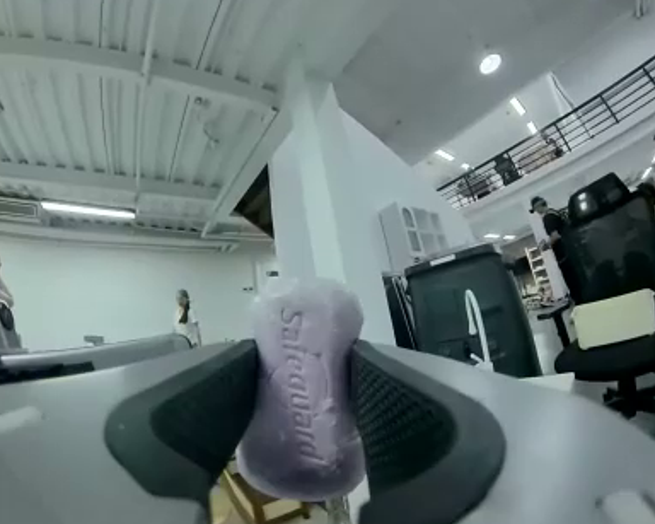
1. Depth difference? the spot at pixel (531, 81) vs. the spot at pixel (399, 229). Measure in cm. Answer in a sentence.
Taking the spot at pixel (399, 229) as the reference, the spot at pixel (531, 81) is farther away by 129 centimeters.
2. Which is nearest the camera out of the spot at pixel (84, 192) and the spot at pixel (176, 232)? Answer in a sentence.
Between the spot at pixel (84, 192) and the spot at pixel (176, 232), the one closer to the camera is the spot at pixel (84, 192).
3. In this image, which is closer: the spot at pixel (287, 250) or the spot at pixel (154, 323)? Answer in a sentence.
Comparing how far the spot at pixel (287, 250) and the spot at pixel (154, 323) are from the camera, the nearer is the spot at pixel (287, 250).
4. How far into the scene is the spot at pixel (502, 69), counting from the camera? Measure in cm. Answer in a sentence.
Looking through the camera, the spot at pixel (502, 69) is about 388 centimeters away.
